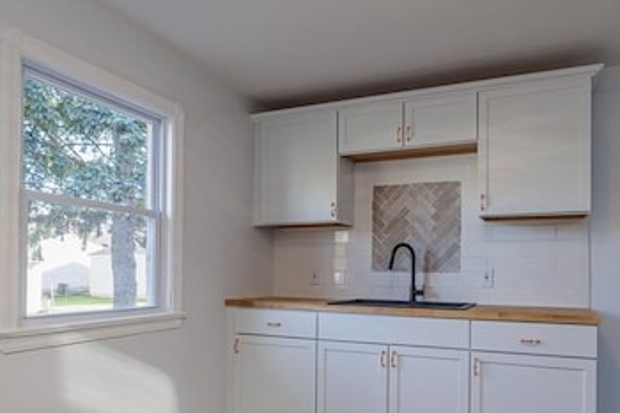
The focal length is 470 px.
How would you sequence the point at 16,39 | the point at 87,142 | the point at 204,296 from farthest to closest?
the point at 204,296 → the point at 87,142 → the point at 16,39

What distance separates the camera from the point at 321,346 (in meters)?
2.91

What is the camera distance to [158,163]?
2.90 metres

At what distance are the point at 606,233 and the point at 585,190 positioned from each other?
43 centimetres

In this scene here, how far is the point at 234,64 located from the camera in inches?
122

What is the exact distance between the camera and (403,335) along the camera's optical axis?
2693 millimetres

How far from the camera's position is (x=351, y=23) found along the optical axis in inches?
100

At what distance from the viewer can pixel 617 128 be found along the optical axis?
2.88 meters

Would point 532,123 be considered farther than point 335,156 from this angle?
No

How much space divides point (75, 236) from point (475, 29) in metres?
2.27

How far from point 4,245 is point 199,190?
126cm

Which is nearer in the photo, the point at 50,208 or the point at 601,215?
the point at 50,208

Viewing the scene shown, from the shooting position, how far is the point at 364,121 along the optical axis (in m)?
3.25

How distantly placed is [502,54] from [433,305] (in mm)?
1573

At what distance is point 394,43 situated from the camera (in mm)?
2735

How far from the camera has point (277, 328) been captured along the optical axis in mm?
3085

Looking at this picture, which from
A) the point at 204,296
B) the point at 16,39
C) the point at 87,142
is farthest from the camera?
the point at 204,296

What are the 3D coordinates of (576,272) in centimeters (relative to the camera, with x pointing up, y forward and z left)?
(-42, 284, -170)

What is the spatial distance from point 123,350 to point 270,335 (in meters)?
0.97

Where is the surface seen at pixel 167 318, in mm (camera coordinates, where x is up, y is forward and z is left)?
(-667, 2750, 827)

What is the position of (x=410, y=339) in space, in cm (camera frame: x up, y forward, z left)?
(-79, 267, -60)

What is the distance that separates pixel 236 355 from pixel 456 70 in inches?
92.5
